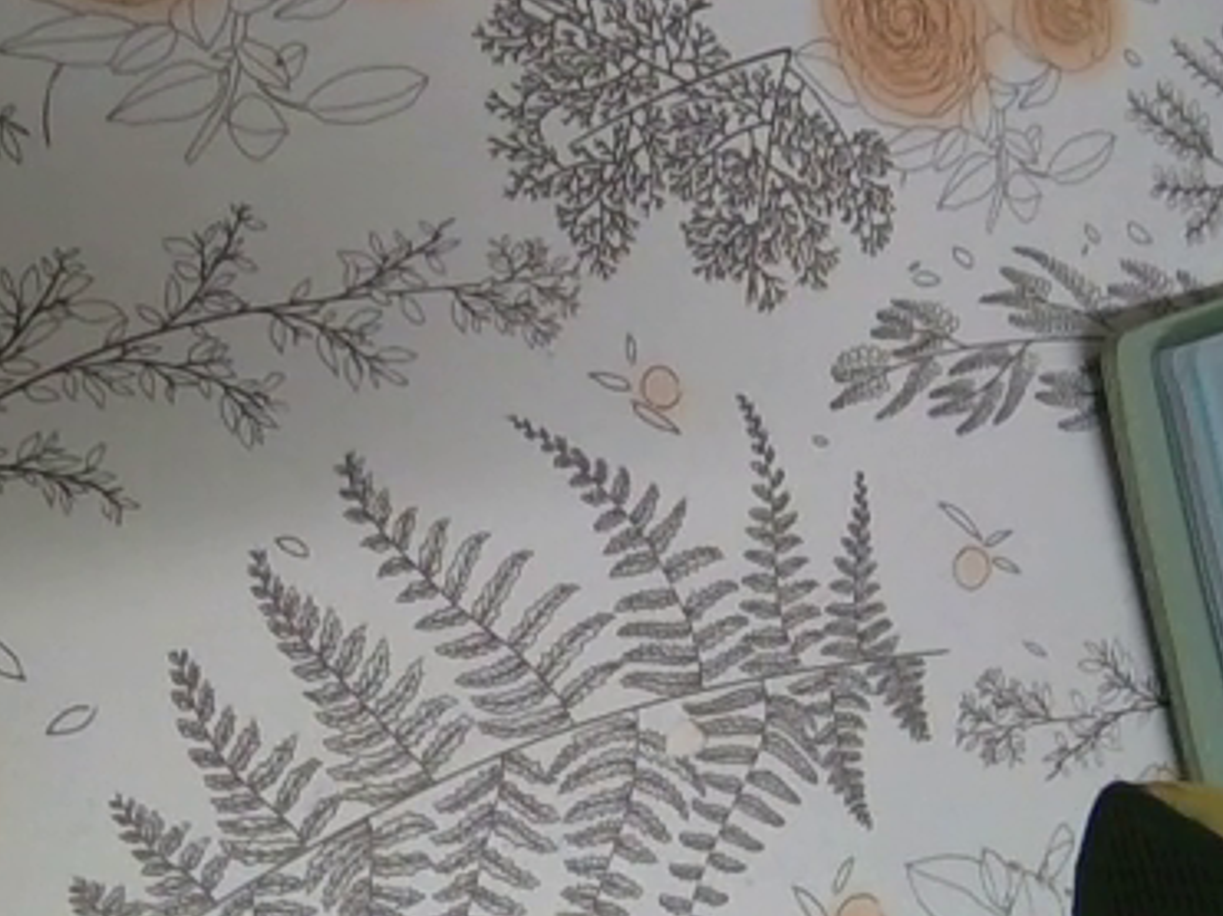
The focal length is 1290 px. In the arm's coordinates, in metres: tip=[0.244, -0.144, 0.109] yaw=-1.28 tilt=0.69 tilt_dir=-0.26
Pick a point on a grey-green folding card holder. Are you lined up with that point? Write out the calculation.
Grey-green folding card holder: pixel (1175, 591)
Where the gripper would land if lowered vertically: (182, 704)
Gap right in the image ≈ 0.191 m
Gap up in the image ≈ 0.010 m
Image right, in the arm's axes = (cos(yaw), sin(yaw)) = (cos(-1.28), sin(-1.28)) = (0.287, -0.958)
Image up, in the arm's axes = (-sin(yaw), cos(yaw)) = (0.958, 0.287)
Move = gap right × image right + gap up × image up = 0.191 × (0.287, -0.958) + 0.010 × (0.958, 0.287) = (0.064, -0.180) m
Goal = tip + move = (0.244, -0.144) + (0.064, -0.180) = (0.308, -0.324) m
Length of the move = √(0.064² + (-0.180)²) = 0.191 m
Lined up (within 0.02 m)? 0.191 ≥ 0.02, so no
